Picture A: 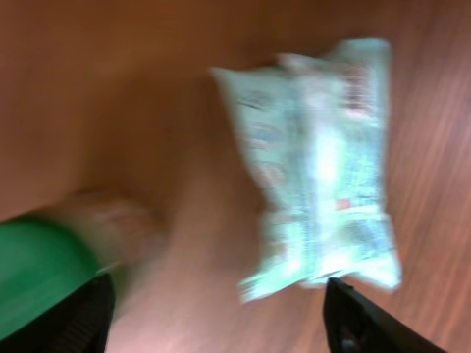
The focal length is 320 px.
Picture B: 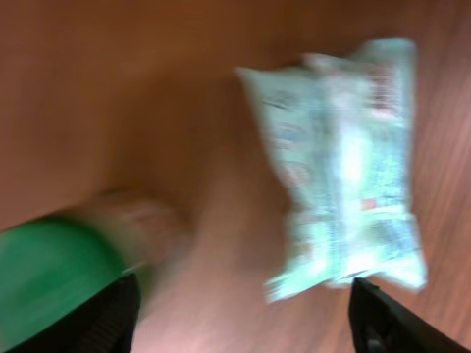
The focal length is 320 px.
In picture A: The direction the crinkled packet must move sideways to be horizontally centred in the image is left.
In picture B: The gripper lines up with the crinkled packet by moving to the right.
